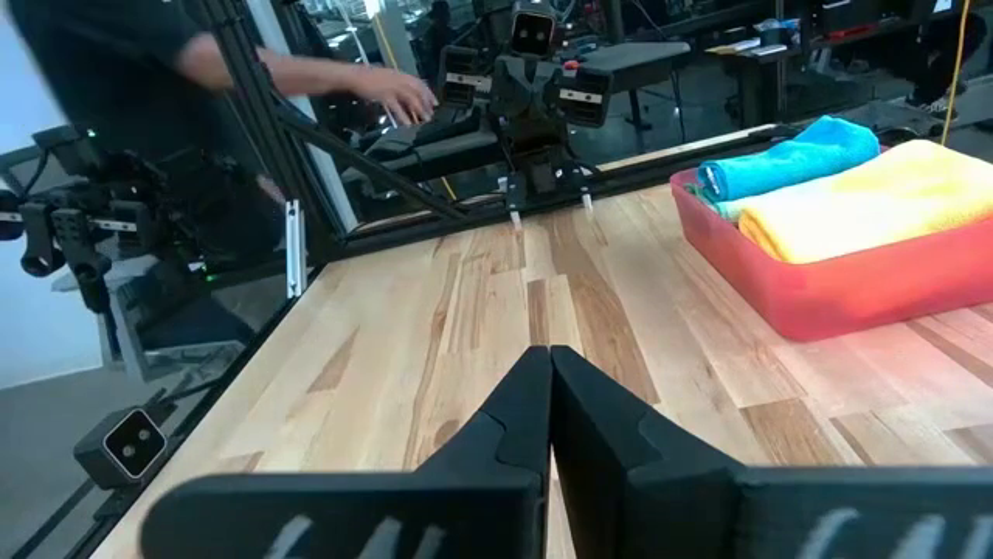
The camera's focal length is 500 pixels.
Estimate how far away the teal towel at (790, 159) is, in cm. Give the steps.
True span ≈ 15.7 cm
Endpoints: (708, 191), (869, 130)
Span in pixels = √((869 - 708)² + (191 - 130)²) = 172 px
Depth = focal length × true span / span in pixels = 500 × 15.7 / 172 = 45.6 cm
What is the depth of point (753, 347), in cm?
37.0
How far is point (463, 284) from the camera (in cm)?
59.8
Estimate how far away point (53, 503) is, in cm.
183.4
